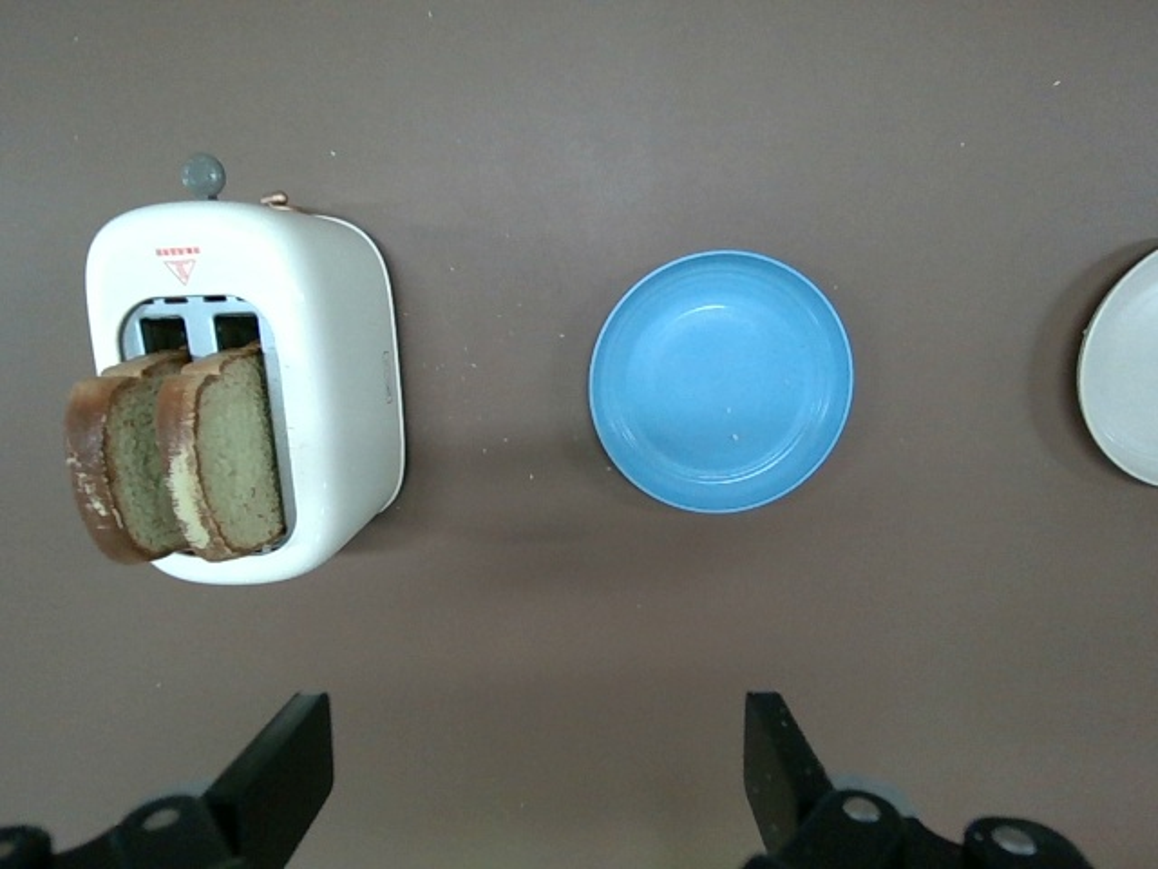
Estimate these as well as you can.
Is the blue plate at 721,362 less than 12 cm wide? (yes/no) No.
Versus the brown bread slice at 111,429, is the blue plate at 721,362 further right or further left in the image? Right.
Camera-relative depth: does the brown bread slice move closer or farther to get to the blue plate at 721,362? Farther.
